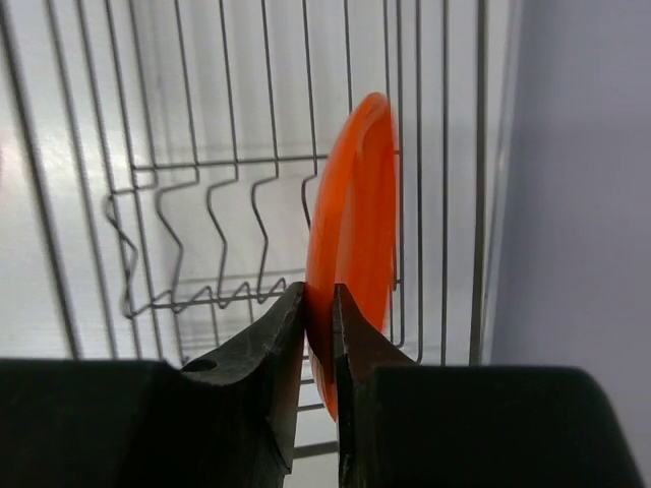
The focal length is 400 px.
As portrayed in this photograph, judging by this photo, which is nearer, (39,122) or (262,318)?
(262,318)

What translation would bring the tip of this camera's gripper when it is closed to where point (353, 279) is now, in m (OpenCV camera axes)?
(0.014, -0.002, 0.031)

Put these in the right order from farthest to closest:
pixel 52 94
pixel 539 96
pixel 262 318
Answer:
pixel 539 96 → pixel 52 94 → pixel 262 318

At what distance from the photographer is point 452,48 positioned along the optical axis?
0.329 m

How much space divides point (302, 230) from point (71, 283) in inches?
7.54

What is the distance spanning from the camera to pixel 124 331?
33.5cm

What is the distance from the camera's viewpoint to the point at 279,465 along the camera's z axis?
8.6cm

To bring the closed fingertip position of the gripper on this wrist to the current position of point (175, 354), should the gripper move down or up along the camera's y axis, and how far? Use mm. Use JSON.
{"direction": "down", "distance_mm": 80}

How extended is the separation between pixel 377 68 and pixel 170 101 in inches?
6.50

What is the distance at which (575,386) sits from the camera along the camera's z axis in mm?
32

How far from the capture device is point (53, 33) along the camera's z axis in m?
0.282

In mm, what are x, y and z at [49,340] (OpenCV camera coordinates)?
(-236, 82, 326)

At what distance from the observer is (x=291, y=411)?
0.349ft

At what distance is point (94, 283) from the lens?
0.323 meters

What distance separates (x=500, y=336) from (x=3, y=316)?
44.8cm

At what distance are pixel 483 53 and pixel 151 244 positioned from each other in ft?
1.050

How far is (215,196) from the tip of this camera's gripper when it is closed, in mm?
205

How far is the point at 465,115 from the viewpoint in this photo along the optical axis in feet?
1.126

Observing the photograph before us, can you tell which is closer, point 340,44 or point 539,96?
point 340,44

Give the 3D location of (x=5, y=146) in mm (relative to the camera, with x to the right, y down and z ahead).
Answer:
(-243, -70, 292)

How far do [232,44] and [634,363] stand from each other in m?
0.371

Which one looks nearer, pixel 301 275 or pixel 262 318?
pixel 262 318

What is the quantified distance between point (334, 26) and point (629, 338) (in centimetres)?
31.6

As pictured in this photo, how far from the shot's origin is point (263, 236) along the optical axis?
0.337m

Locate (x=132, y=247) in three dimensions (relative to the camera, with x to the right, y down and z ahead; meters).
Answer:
(-0.164, 0.005, 0.322)

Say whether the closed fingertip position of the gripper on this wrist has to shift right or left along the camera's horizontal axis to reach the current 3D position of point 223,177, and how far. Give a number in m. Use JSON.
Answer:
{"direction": "left", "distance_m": 0.084}

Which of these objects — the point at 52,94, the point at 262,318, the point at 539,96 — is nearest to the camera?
the point at 262,318
